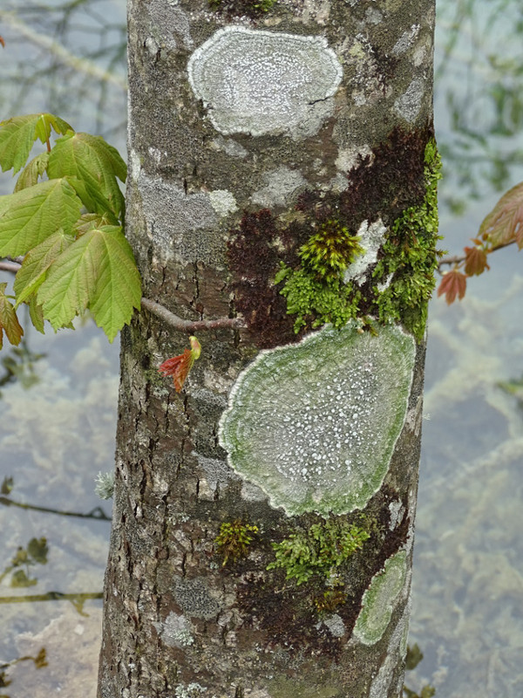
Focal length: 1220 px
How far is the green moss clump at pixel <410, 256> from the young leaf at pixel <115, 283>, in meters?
That's roughly 0.155 m.
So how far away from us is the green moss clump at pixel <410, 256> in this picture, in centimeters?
Roughly 63.8 cm.
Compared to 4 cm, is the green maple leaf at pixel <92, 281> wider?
yes
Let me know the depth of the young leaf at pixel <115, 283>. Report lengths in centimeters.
Looks like 63.3 cm.
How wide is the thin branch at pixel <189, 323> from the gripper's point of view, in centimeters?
Something like 0.6 cm.
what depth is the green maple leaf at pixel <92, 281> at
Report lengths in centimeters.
62.8 cm, roughly.
